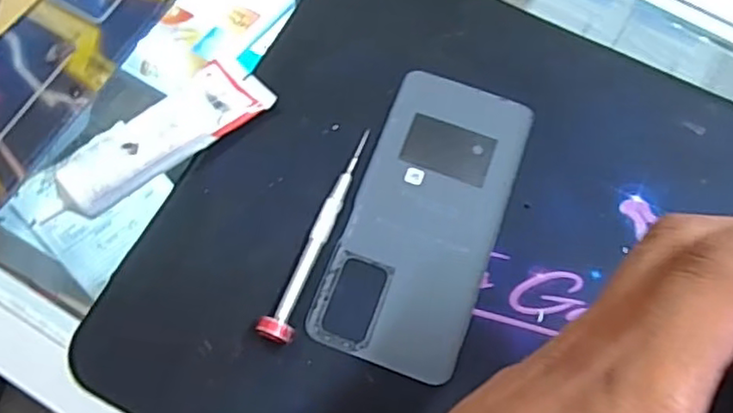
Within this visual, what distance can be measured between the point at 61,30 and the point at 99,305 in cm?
16.3

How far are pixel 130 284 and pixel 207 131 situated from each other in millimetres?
87

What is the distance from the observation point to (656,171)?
1.140ft

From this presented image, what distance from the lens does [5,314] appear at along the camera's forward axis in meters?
0.311

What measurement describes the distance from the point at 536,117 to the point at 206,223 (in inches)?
7.38

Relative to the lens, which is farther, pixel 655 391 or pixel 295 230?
pixel 295 230

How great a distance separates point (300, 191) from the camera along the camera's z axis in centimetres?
33.8

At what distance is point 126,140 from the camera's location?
0.324 m

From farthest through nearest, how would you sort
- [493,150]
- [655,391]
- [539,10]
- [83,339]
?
[539,10]
[493,150]
[83,339]
[655,391]

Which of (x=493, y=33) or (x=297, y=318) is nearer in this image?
(x=297, y=318)

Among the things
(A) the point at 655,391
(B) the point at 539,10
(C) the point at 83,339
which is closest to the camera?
(A) the point at 655,391

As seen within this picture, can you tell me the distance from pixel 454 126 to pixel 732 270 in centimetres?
21.0

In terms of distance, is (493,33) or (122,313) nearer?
(122,313)

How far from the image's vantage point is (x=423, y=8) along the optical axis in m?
0.378

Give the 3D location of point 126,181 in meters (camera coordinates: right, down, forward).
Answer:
(-0.118, -0.012, 0.317)

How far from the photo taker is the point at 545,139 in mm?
352

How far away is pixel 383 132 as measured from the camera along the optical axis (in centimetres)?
35.0

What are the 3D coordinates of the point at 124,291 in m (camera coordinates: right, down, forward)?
(-0.119, 0.042, 0.317)

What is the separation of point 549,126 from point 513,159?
0.097ft

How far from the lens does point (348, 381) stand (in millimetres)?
306

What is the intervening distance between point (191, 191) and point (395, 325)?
12.7cm

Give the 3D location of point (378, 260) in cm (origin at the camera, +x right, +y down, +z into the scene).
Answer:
(0.6, 2.7, 32.5)

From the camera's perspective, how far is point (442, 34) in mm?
373
